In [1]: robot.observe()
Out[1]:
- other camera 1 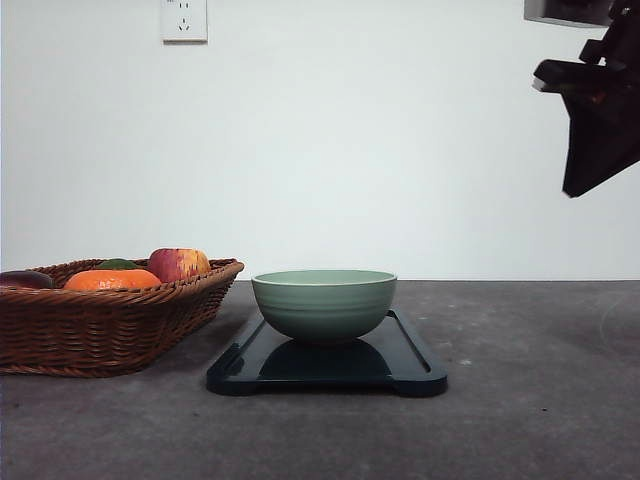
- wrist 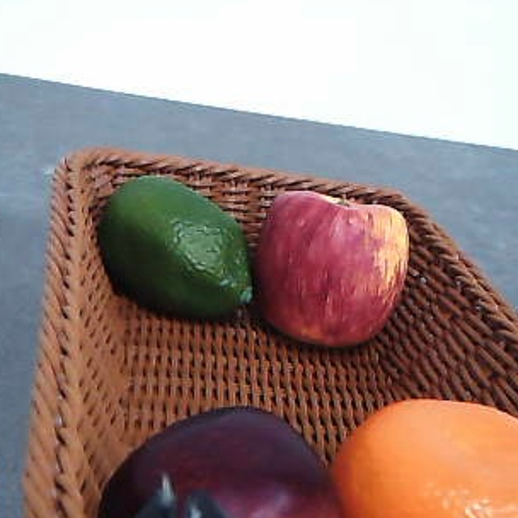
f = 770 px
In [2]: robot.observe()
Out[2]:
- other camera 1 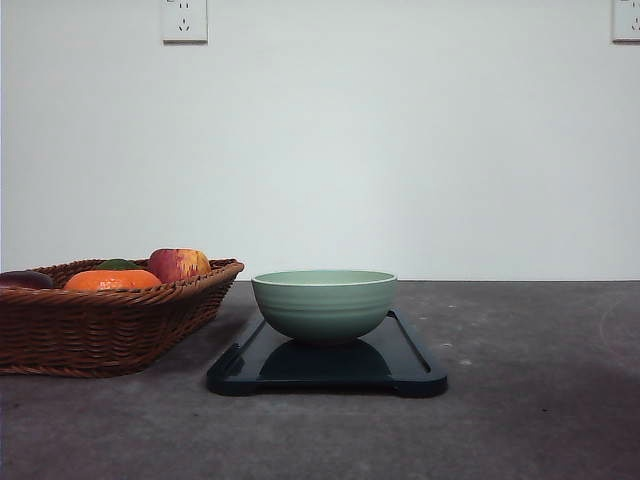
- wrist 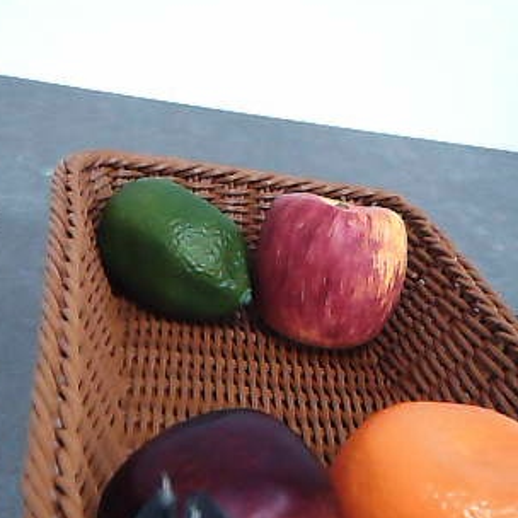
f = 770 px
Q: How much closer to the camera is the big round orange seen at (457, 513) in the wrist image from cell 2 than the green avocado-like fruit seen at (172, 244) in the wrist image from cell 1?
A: 13.3 centimeters.
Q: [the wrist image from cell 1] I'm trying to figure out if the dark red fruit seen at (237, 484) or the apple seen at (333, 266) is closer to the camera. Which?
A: The dark red fruit.
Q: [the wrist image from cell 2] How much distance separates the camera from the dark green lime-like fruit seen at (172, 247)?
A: 34.8 centimeters.
